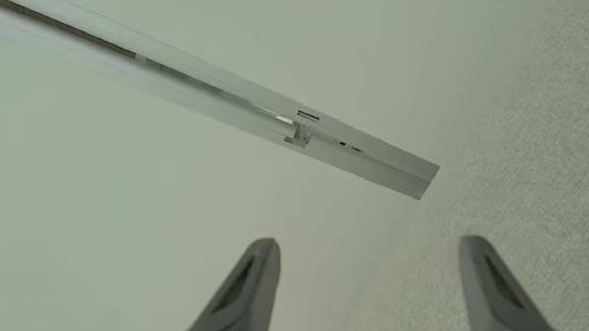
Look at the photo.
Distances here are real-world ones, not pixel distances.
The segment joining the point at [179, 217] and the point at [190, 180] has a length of 8 centimetres.
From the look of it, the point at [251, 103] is 75 centimetres from the camera.
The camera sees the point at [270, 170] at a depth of 80 centimetres.
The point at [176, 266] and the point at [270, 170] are 28 centimetres apart.
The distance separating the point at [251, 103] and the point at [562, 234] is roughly 58 centimetres.
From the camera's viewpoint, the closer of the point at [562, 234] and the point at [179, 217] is the point at [562, 234].
